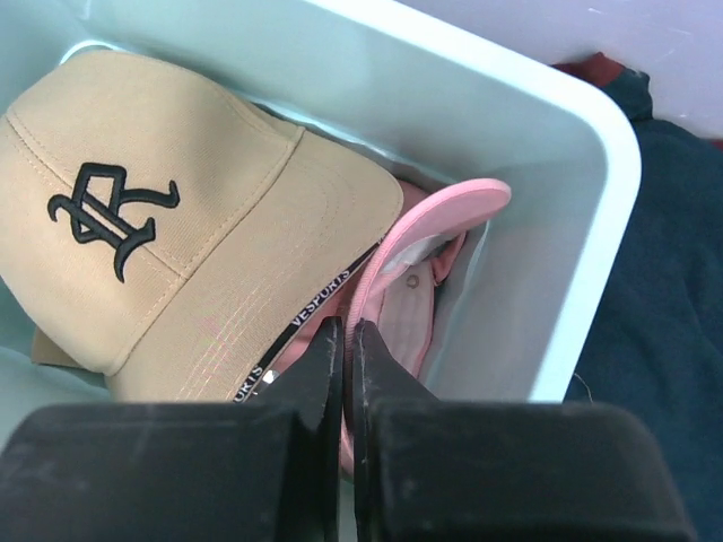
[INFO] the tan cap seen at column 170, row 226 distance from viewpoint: 17.9cm
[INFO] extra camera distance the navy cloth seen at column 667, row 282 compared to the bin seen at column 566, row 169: 12.0cm
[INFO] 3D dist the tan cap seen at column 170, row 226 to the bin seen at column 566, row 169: 15.5cm
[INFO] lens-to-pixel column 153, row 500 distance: 3.0cm
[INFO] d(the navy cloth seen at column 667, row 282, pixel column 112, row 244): 31.7cm
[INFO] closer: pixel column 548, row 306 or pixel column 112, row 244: Pixel column 548, row 306
